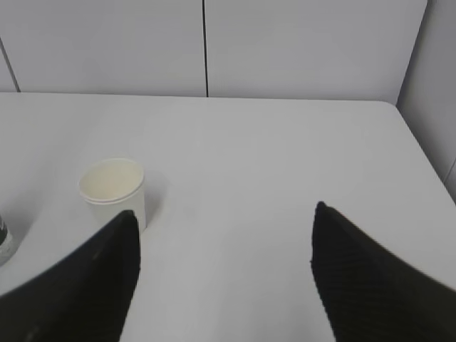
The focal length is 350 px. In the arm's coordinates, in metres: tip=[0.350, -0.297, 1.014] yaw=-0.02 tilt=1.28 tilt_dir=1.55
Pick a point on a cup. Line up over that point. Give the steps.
Cup: at (113, 191)
Where the gripper would land: below the image
Offset right in the image ≈ -0.134 m
Offset up in the image ≈ 0.232 m
Image right, in the arm's axes = (cos(yaw), sin(yaw)) = (cos(-0.02), sin(-0.02)) = (1.000, -0.020)
Image up, in the arm's axes = (-sin(yaw), cos(yaw)) = (0.020, 1.000)
Move = offset right × image right + offset up × image up = -0.134 × (1.000, -0.020) + 0.232 × (0.020, 1.000) = (-0.129, 0.235) m
New position = tip + move = (0.350, -0.297) + (-0.129, 0.235) = (0.221, -0.062) m
Length of the move = √((-0.129)² + 0.235²) = 0.268 m
Lined up before moving (within 0.02 m)? 0.268 ≥ 0.02, so no
